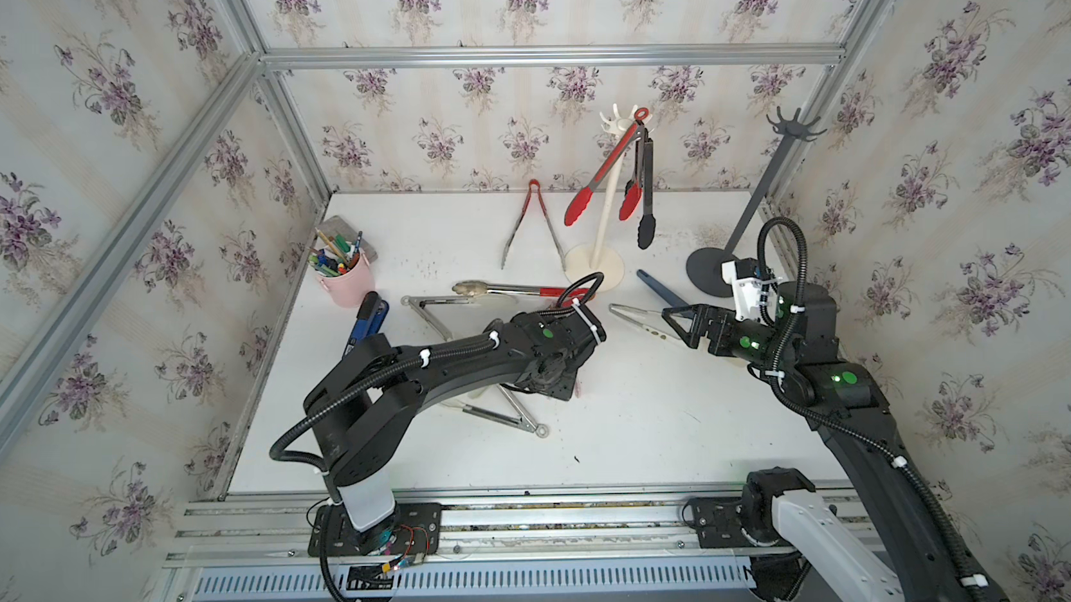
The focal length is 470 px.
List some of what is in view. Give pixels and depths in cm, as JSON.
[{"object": "red silicone tip tongs", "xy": [581, 199], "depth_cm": 83.9}, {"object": "black silicone tip tongs", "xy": [647, 228], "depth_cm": 87.7}, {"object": "aluminium base rail", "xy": [631, 541], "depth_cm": 73.9}, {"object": "coloured pens in bucket", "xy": [336, 255], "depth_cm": 97.6}, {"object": "dark grey utensil rack stand", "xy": [705, 264], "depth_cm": 110.0}]
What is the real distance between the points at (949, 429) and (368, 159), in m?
1.29
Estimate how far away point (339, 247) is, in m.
0.98
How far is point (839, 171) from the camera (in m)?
1.04
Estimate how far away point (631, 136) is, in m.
0.74
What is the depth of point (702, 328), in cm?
66.3
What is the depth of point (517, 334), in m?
0.60
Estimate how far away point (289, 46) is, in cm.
95.7
